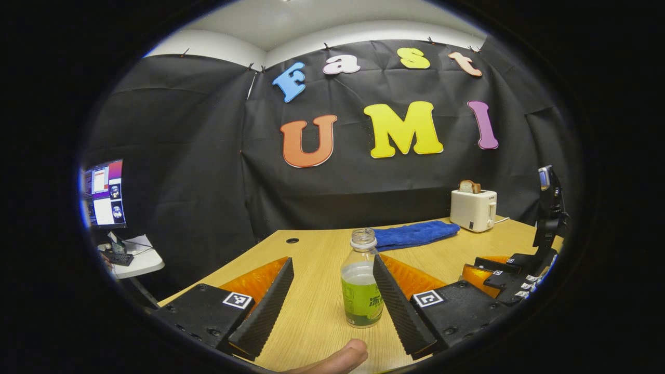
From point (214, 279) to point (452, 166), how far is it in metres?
0.96

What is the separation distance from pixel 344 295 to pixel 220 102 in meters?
1.06

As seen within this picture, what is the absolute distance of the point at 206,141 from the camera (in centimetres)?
58.9

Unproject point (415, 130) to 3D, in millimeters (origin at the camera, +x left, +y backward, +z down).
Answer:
(-364, -616, -293)

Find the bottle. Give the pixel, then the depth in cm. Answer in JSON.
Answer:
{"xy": [361, 288], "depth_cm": 15.6}

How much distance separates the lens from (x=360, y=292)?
15.7cm

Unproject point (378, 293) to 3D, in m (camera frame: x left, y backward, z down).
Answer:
(-0.057, -0.159, 0.144)

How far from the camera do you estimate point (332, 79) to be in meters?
0.72

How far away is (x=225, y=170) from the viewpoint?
2.224 ft

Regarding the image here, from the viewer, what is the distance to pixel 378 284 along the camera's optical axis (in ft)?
0.40

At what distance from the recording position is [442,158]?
592 mm

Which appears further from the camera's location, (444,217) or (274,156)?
(274,156)

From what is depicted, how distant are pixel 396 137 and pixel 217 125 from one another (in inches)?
34.06

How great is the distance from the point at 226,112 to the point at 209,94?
17.9cm

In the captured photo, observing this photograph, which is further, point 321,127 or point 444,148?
point 321,127

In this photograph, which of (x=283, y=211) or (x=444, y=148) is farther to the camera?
(x=283, y=211)

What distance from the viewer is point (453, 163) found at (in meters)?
0.58

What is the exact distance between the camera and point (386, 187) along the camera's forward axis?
654 mm
